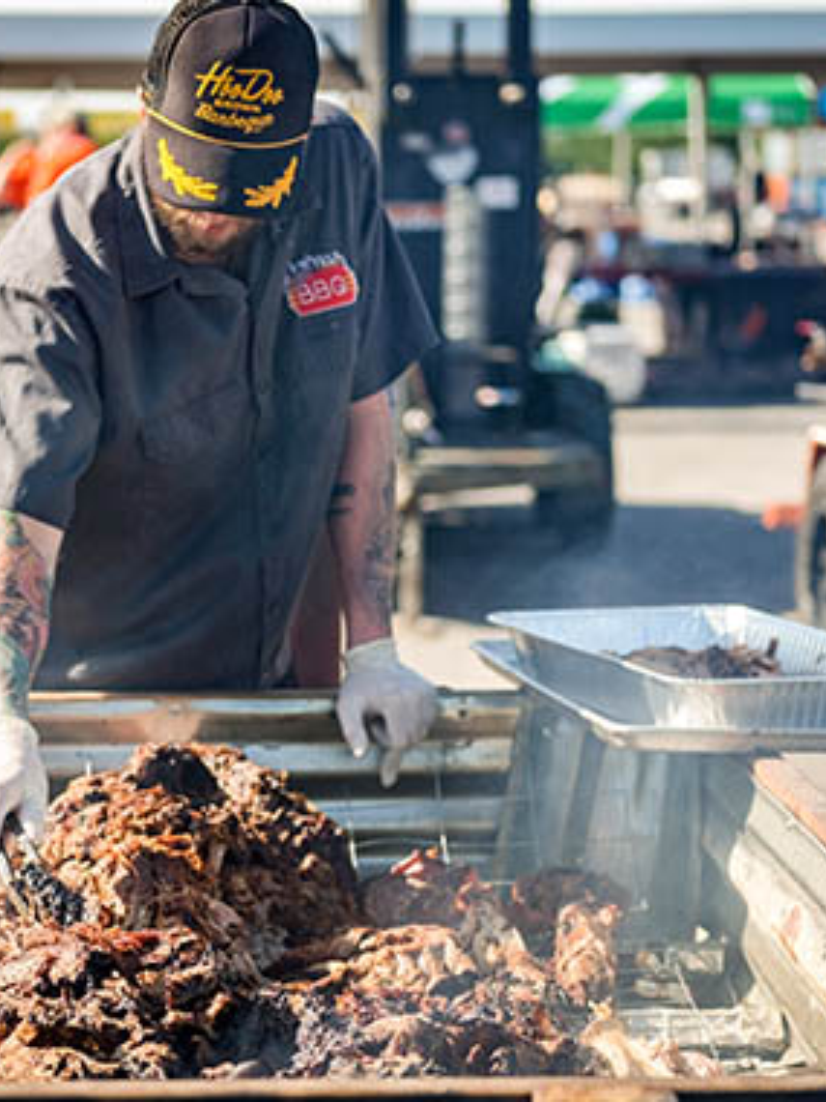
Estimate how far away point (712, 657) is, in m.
3.10
